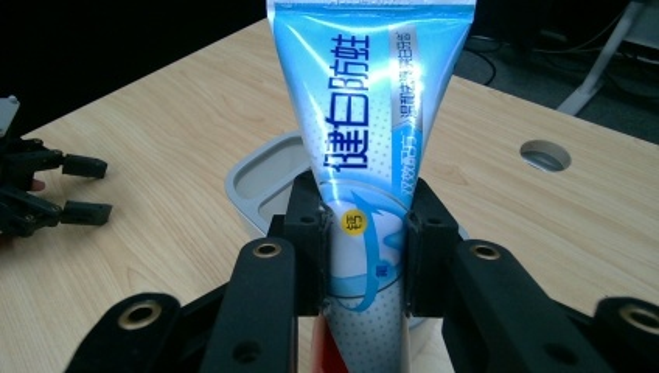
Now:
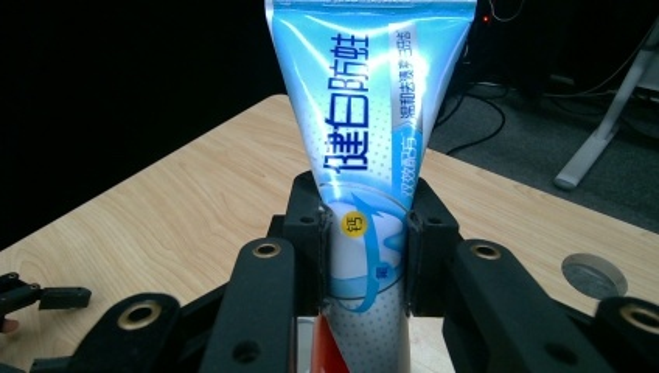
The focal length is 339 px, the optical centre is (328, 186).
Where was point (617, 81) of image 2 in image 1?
[606, 37]
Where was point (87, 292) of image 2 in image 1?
[104, 164]
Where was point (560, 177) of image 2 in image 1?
hidden
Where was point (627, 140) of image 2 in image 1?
[609, 96]
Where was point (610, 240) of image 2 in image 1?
[564, 131]
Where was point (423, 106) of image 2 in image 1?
moved
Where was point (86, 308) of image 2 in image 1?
[102, 179]
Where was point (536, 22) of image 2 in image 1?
out of view
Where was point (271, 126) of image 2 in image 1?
[268, 42]
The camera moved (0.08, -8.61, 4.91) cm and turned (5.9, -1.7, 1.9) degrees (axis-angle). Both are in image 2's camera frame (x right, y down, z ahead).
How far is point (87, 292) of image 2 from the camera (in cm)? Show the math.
Same point in image 1: (104, 164)
Lens distortion: small
Corrected for the turn = (104, 164) rotated by (-5.9, 1.7, -1.9) degrees = (118, 206)
Parallax in y = 206 - 292 = -86 px
Pixels from centre = 206 - 186 = 20 px
Depth = (focal length · move down - pixels from centre · move ahead) / parallax = (339 · (-8.61) - 20 · 4.91) / (-86) = (-2918.79 - 98.2) / (-86) = -3016.99 / (-86) = 35.1 cm
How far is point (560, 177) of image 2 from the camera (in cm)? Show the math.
Same point in image 1: hidden, so can't triangulate
Estimated depth ≈ 120.1 cm
